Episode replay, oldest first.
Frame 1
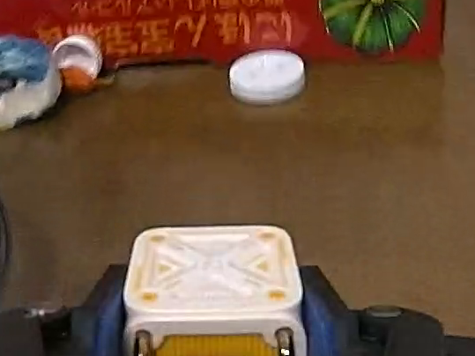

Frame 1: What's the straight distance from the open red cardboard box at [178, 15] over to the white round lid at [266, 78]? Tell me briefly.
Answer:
Roughly 63mm in a straight line.
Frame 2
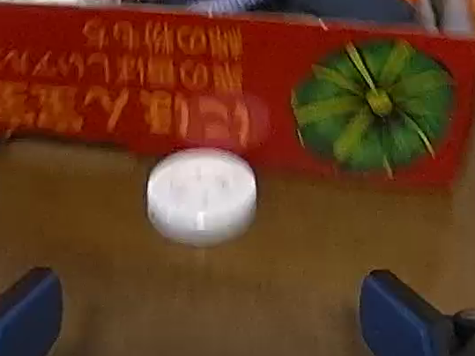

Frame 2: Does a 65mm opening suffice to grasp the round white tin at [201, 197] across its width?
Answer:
Yes.
